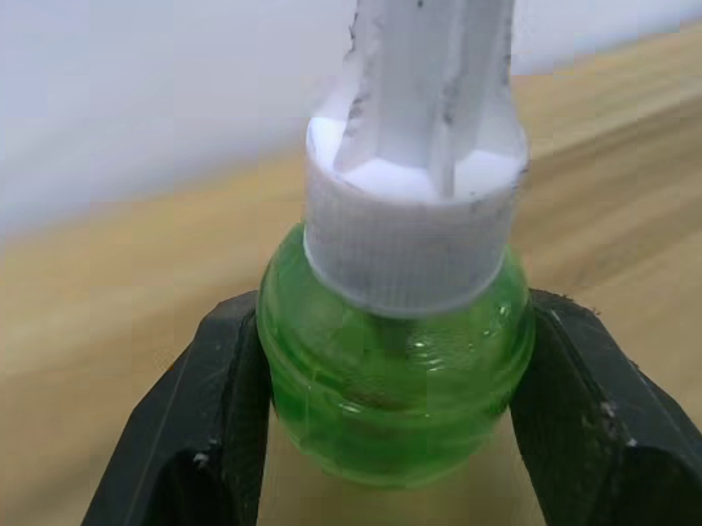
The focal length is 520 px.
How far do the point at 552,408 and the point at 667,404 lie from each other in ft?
0.045

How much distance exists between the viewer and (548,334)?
2.93 inches

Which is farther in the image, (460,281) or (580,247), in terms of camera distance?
(580,247)

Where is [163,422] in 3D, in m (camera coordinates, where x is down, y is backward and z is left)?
(0.019, -0.061, 0.022)

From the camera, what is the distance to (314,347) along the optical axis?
0.219 feet

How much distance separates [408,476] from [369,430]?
13 millimetres

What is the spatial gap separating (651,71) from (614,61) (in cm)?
1.9

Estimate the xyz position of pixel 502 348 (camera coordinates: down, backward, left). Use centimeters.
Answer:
(1.1, -7.0, -2.0)

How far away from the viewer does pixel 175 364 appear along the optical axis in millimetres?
68

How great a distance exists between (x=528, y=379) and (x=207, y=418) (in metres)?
0.048

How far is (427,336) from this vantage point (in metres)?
0.064

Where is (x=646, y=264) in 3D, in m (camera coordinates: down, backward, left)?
(0.000, -0.150, -0.084)

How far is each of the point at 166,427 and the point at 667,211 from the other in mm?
167

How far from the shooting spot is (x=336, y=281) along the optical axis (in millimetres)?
62

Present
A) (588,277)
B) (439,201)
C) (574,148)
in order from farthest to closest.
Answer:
(574,148) → (588,277) → (439,201)

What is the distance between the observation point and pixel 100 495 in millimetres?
56

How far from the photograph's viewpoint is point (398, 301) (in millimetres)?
60

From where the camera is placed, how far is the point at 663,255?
153 millimetres

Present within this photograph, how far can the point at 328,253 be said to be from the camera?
0.200ft

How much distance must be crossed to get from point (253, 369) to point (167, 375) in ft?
0.039

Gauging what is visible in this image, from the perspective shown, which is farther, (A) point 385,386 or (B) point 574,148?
(B) point 574,148

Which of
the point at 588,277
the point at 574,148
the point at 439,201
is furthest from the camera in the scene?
the point at 574,148

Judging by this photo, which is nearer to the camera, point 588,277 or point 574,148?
point 588,277
